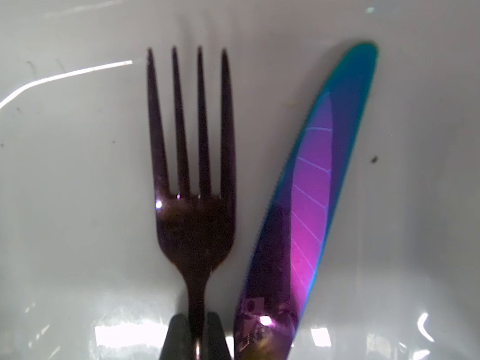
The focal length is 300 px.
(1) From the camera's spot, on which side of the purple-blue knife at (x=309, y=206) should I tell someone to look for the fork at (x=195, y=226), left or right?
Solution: Left.
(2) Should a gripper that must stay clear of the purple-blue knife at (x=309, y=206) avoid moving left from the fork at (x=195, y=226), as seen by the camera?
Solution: No.
